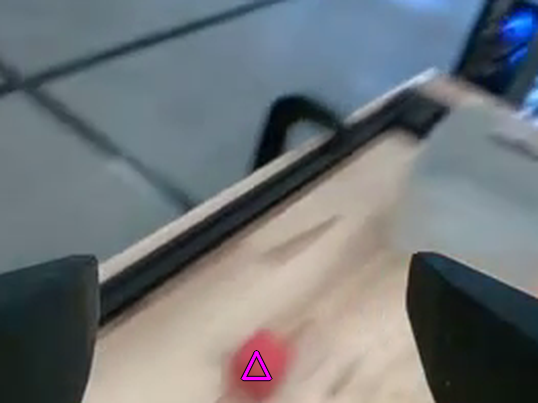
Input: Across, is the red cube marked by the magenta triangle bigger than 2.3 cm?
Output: yes
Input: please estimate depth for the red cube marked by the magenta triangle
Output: around 44.3 cm
